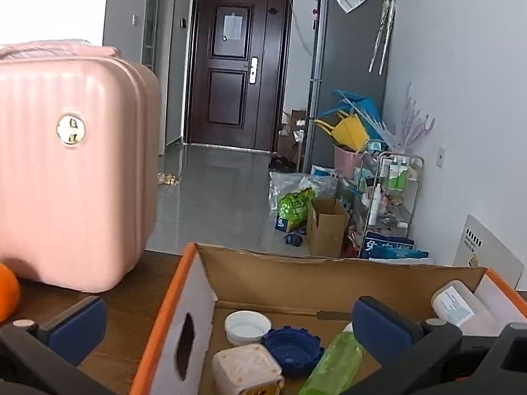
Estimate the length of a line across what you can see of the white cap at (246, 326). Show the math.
Actual span ≈ 4.4 cm
Edge pixels: (224, 330), (271, 323)
Span in pixels = √((271 − 224)² + (330 − 323)²) = 48 px
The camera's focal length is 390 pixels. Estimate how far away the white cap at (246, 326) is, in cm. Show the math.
Distance from the camera = focal length × actual span ÷ span in pixels = 390 × 4.4 ÷ 48 = 35.8 cm
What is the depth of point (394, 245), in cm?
174.2
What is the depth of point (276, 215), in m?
2.629
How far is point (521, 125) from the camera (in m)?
0.948
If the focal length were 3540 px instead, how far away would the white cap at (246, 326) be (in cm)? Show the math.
Distance from the camera = focal length × actual span ÷ span in pixels = 3540 × 4.4 ÷ 48 = 324.5 cm
